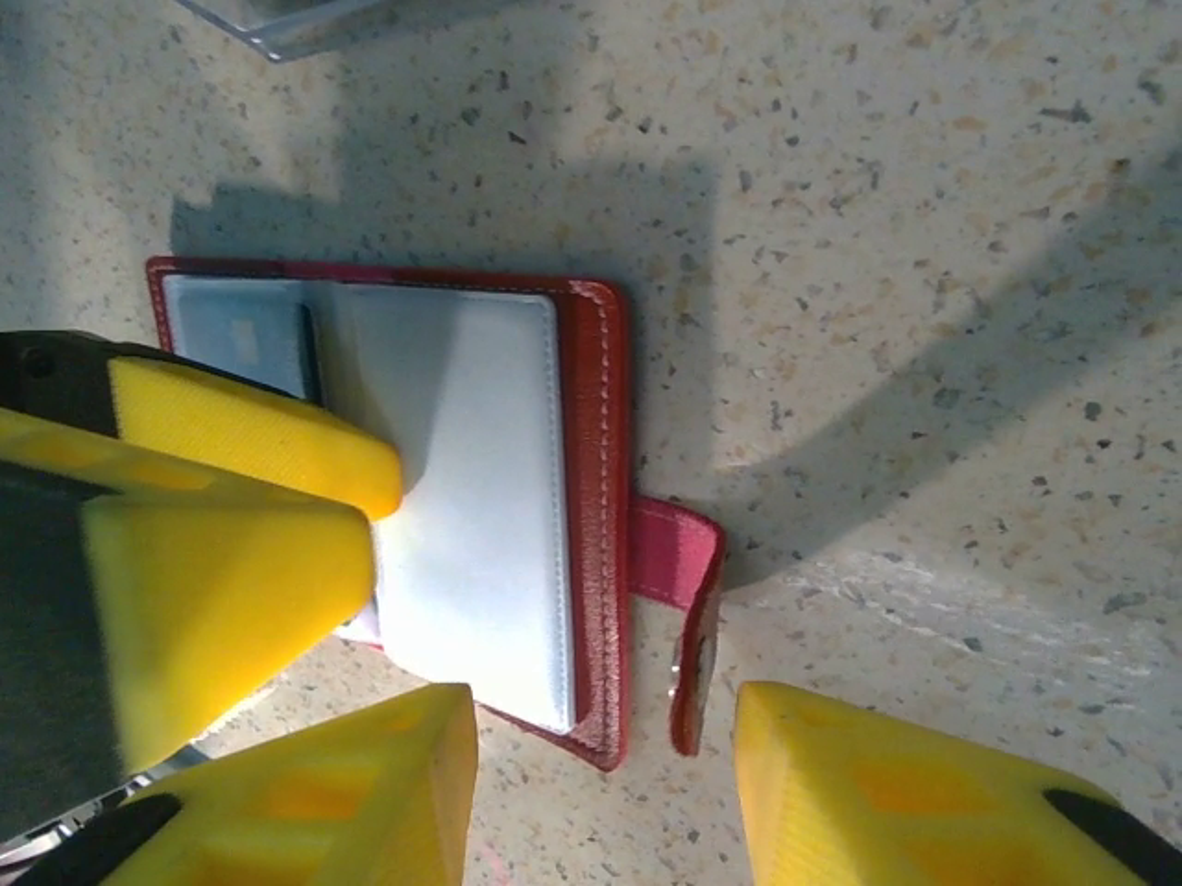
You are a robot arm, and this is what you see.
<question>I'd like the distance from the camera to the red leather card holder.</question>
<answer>5.5 in</answer>
